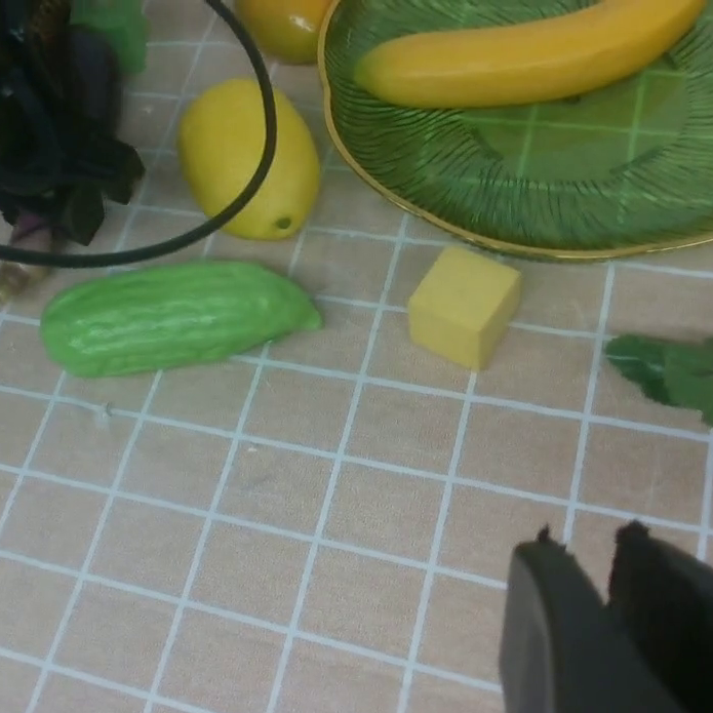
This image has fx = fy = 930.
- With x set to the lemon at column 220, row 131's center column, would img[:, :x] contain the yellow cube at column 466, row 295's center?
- no
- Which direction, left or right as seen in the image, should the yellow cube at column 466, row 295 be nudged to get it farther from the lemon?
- right
